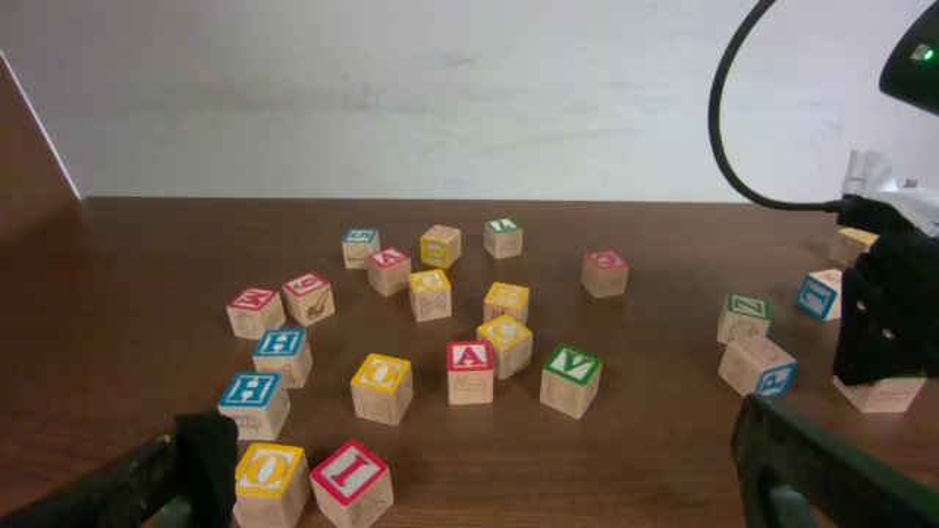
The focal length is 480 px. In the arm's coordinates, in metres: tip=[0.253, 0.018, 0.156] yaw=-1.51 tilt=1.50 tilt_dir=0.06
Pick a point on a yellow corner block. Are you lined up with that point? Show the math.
Yellow corner block: pixel (269, 462)
Spot straight below the gripper: below the image
Offset right in the image ~ -0.104 m
Offset up in the image ~ 0.097 m
Image right, in the arm's axes = (cos(yaw), sin(yaw)) = (cos(-1.51), sin(-1.51)) = (0.061, -0.998)
Image up, in the arm's axes = (-sin(yaw), cos(yaw)) = (0.998, 0.061)
Move = offset right * image right + offset up * image up = -0.104 * (0.061, -0.998) + 0.097 * (0.998, 0.061) = (0.090, 0.110) m
Goal = tip + move = (0.253, 0.018) + (0.090, 0.110) = (0.343, 0.128) m
Length of the move = sqrt(0.090**2 + 0.110**2) = 0.142 m
Lined up (within 0.02 m)? 0.142 >= 0.02, so no
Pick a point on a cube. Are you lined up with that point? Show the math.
Cube: pixel (572, 367)
Spot straight below the gripper: below the image
Offset right in the image ~ 0.067 m
Offset up in the image ~ 0.169 m
Image right, in the arm's axes = (cos(yaw), sin(yaw)) = (cos(-1.51), sin(-1.51)) = (0.061, -0.998)
Image up, in the arm's axes = (-sin(yaw), cos(yaw)) = (0.998, 0.061)
Move = offset right * image right + offset up * image up = 0.067 * (0.061, -0.998) + 0.169 * (0.998, 0.061) = (0.173, -0.057) m
Goal = tip + move = (0.253, 0.018) + (0.173, -0.057) = (0.426, -0.039) m
Length of the move = sqrt(0.173**2 + (-0.057)**2) = 0.182 m
Lined up (within 0.02 m)? 0.182 >= 0.02, so no
